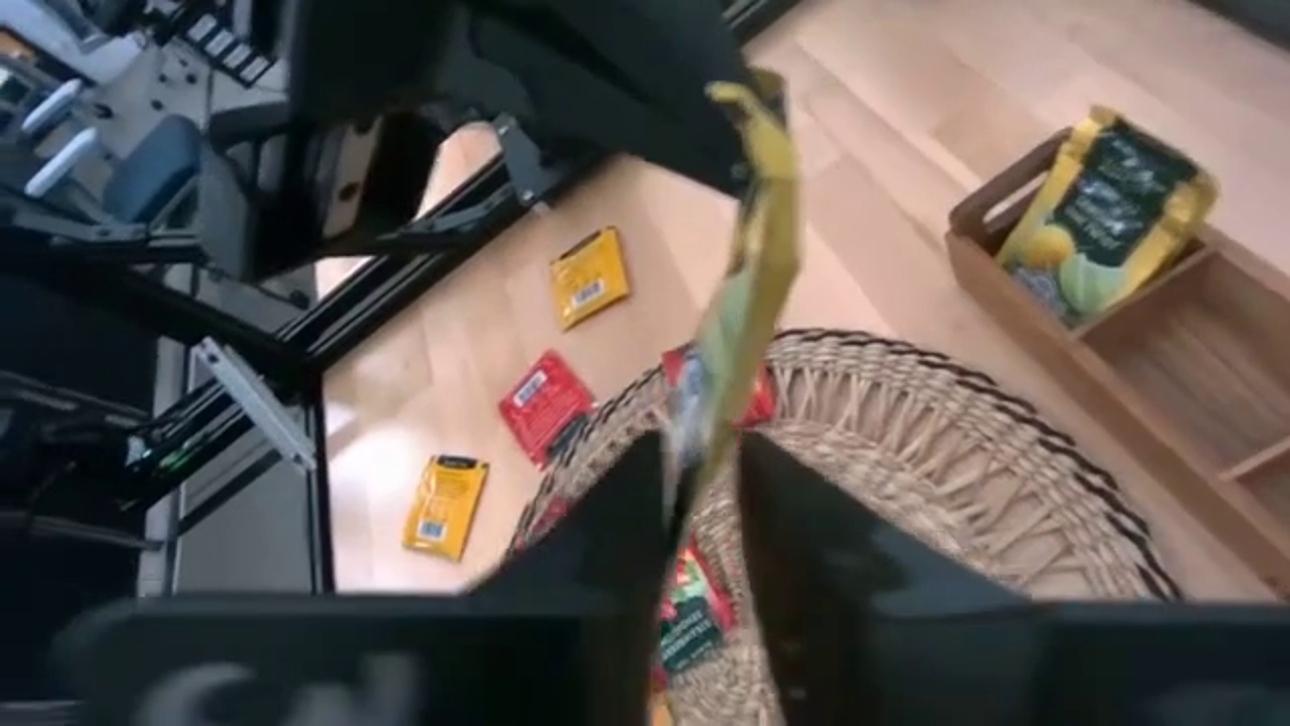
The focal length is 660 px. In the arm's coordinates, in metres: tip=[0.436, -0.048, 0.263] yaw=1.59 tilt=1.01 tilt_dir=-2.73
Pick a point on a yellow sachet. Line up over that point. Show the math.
Yellow sachet: pixel (436, 527)
Where the gripper would land: (950, 646)
Offset right in the image ≈ -0.343 m
Offset up in the image ≈ 0.103 m
Image right, in the arm's axes = (cos(yaw), sin(yaw)) = (cos(1.59), sin(1.59)) = (-0.019, 1.000)
Image up, in the arm's axes = (-sin(yaw), cos(yaw)) = (-1.000, -0.019)
Move = offset right * image right + offset up * image up = -0.343 * (-0.019, 1.000) + 0.103 * (-1.000, -0.019) = (-0.096, -0.345) m
Target = tip + move = (0.436, -0.048) + (-0.096, -0.345) = (0.340, -0.393) m
Length of the move = sqrt((-0.096)^2 + (-0.345)^2) = 0.358 m
Lined up to begin with (within 0.02 m)? 0.358 >= 0.02, so no
